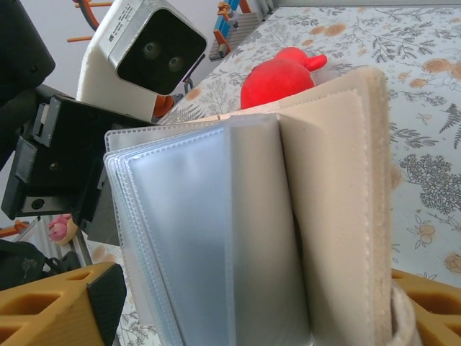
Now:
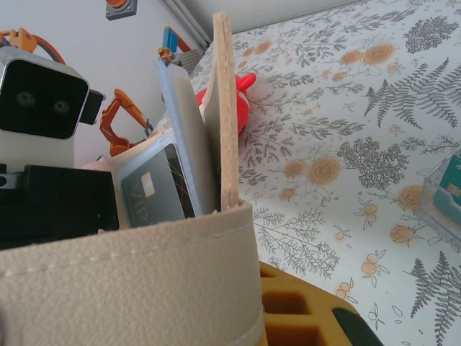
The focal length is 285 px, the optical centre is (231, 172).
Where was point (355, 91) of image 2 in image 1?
[434, 104]
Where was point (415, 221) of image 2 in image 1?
out of view
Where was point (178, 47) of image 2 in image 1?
[239, 7]
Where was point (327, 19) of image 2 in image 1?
[417, 16]
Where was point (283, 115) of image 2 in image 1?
hidden
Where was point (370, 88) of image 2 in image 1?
[453, 104]
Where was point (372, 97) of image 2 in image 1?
[452, 115]
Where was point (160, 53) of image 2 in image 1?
[220, 8]
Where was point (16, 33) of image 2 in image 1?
out of view
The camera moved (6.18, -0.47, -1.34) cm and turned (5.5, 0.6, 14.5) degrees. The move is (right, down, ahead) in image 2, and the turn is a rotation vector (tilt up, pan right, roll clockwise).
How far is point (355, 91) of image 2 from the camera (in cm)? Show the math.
In image 1: (434, 104)
Lens distortion: small
Without the rotation = (434, 104) rotated by (-5.5, -0.6, -14.5) degrees = (405, 86)
Parallax in x = 405 - 355 = 50 px
Pixels from centre = 405 - 231 = 174 px
Depth = (focal length * move right - pixels from centre * move ahead) / parallax = (285 * 6.18 - 174 * (-1.34)) / 50 = (1761.3 - (-233.16)) / 50 = 1994.46 / 50 = 39.9 cm
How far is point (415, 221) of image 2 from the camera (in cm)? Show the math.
In image 1: out of view, so can't triangulate
Estimated depth ~ 26.6 cm
